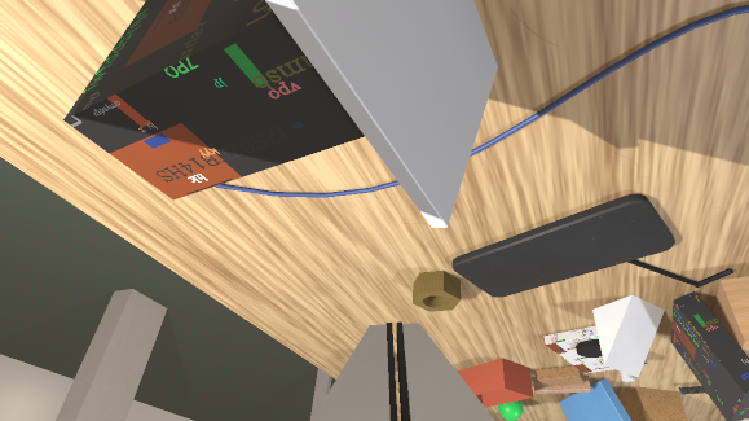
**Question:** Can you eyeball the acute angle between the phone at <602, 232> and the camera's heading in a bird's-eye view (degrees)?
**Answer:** 43

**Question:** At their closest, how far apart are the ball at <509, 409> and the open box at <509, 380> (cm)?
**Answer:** 6.5

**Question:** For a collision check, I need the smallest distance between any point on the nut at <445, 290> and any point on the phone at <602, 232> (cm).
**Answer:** 1.1

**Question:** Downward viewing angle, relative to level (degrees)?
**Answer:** 36

